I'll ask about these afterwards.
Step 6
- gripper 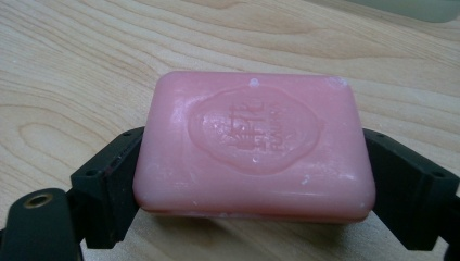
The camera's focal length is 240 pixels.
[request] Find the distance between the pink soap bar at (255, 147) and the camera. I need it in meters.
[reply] 0.073 m
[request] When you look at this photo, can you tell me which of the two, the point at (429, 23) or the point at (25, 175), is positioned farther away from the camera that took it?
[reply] The point at (429, 23)
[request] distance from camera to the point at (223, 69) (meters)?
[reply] 0.127 m
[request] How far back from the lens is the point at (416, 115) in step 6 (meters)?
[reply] 0.115 m
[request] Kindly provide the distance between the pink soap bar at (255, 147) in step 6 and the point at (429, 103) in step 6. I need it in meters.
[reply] 0.105 m
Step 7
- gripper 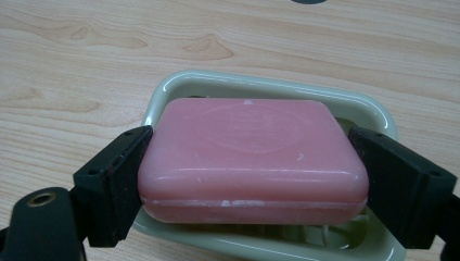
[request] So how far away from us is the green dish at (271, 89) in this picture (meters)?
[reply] 0.124 m
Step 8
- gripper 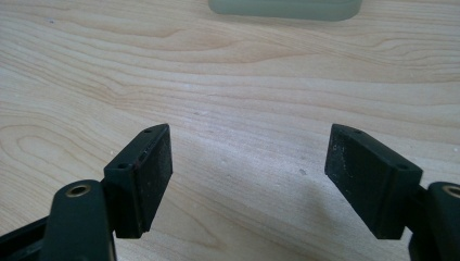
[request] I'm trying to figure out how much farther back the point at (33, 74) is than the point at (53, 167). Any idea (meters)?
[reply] 0.048 m
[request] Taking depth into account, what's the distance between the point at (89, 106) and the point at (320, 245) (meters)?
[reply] 0.166 m
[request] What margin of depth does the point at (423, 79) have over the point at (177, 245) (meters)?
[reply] 0.028 m
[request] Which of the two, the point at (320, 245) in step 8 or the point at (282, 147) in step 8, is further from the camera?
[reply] The point at (282, 147) in step 8
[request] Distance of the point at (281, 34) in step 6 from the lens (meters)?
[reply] 0.139 m
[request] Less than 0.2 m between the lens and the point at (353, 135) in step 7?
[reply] Yes
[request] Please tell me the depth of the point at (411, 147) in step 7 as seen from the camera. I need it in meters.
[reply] 0.141 m
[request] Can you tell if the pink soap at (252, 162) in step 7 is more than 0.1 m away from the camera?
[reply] No
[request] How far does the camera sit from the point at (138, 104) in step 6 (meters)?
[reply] 0.118 m
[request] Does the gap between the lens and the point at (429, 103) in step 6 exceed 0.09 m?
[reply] Yes
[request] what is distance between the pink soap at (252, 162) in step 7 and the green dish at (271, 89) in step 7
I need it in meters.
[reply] 0.062 m
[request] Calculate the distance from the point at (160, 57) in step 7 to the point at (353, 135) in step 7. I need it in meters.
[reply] 0.142 m
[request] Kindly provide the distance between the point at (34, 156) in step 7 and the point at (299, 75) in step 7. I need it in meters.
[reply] 0.180 m
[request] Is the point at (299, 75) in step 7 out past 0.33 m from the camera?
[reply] No
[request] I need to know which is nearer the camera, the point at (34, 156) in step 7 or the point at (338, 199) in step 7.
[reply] The point at (338, 199) in step 7
